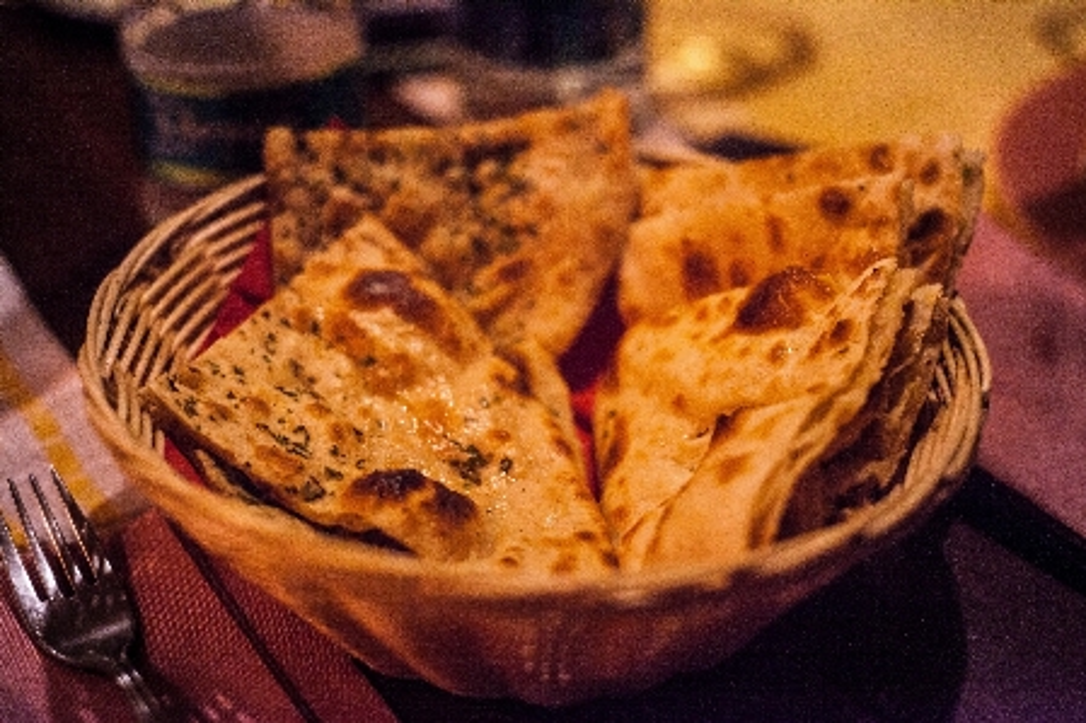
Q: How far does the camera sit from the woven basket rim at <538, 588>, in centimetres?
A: 33.7 cm
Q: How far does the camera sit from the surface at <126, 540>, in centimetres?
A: 45.7 cm
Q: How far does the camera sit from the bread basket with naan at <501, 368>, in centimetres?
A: 48.6 cm
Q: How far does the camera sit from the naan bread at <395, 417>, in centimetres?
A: 45.9 cm
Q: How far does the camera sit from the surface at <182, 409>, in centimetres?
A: 41.2 cm
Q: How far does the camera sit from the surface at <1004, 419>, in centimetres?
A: 50.5 cm
